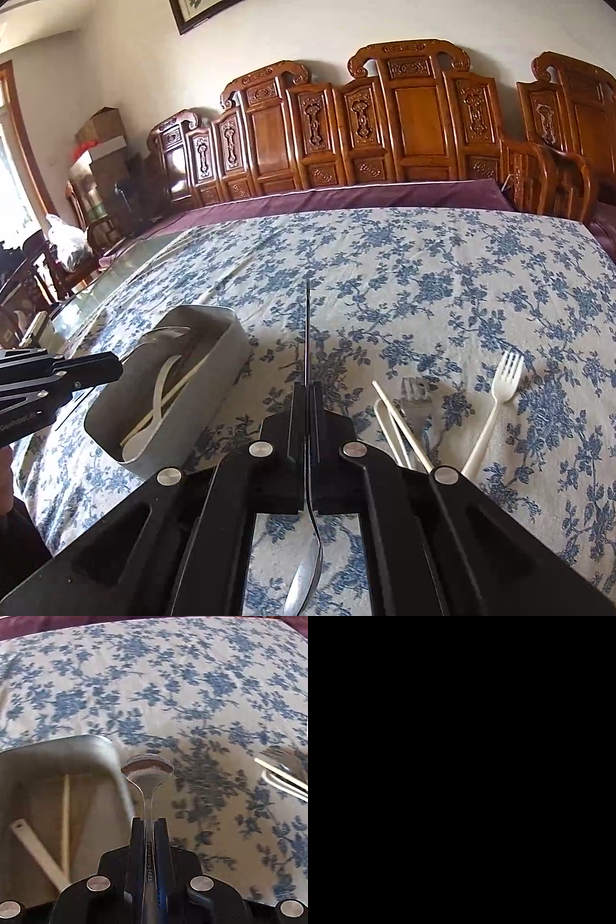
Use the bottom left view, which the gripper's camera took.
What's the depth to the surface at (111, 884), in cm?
Close to 8.1 centimeters.
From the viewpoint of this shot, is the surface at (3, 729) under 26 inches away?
Yes.
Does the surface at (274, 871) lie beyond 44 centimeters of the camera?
No.
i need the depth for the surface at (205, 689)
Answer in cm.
41.4 centimeters, roughly.
